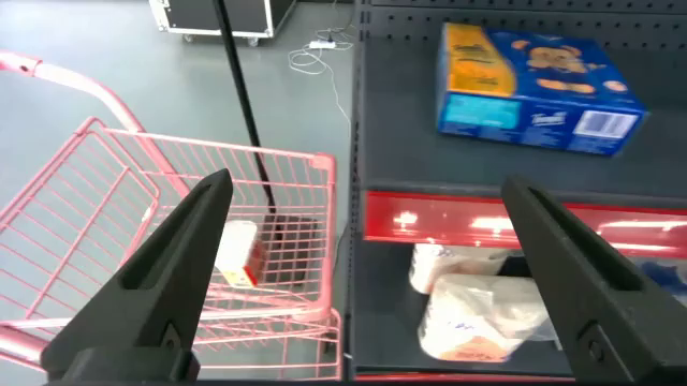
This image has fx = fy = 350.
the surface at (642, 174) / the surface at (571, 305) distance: 1.0 feet
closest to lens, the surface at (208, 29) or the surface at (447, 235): The surface at (447, 235)
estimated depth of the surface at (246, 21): 7.4 feet
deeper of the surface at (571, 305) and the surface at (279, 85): The surface at (279, 85)
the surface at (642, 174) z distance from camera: 1.0 feet
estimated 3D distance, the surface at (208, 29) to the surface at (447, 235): 8.1 feet
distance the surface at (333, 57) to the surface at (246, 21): 2.0 feet
